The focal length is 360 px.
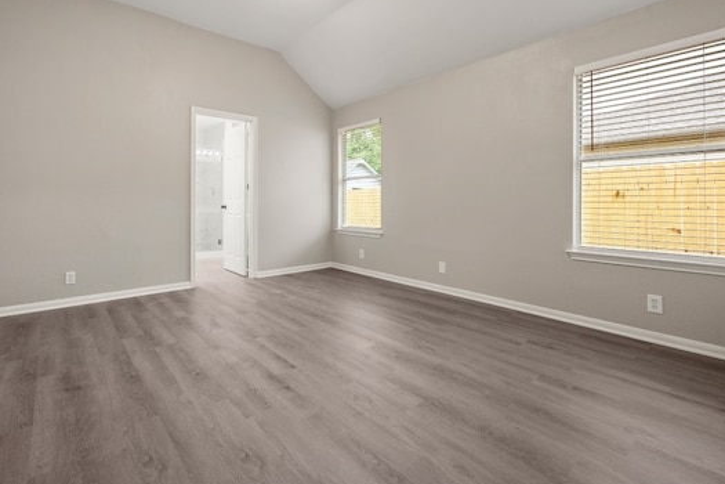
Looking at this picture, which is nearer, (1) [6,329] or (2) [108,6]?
(1) [6,329]

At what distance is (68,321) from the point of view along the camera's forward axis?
9.92ft

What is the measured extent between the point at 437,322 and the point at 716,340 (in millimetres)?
1856

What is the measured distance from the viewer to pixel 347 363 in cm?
244

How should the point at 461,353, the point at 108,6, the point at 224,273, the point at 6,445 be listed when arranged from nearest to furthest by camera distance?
the point at 6,445
the point at 461,353
the point at 108,6
the point at 224,273

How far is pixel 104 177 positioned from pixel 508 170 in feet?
13.9

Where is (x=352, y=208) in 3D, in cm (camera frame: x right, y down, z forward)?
(-18, -54, 568)

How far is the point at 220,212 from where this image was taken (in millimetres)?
7353

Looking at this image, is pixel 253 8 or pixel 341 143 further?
pixel 341 143

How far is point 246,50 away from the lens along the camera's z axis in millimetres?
4687

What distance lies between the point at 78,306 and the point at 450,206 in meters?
4.12

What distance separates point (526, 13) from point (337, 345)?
328cm

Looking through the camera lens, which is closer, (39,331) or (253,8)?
(39,331)

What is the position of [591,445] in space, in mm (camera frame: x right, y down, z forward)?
(982, 880, 1714)

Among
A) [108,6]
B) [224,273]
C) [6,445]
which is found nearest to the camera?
[6,445]

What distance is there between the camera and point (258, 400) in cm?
193

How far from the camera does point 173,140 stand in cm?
409

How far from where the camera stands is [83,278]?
11.6 feet

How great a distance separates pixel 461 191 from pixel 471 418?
2.74 m

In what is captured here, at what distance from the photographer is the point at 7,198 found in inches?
121

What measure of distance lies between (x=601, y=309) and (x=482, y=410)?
1899 mm

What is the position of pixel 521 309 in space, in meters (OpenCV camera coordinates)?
(1.52, 0.64, 3.72)

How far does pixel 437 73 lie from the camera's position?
4.28 m
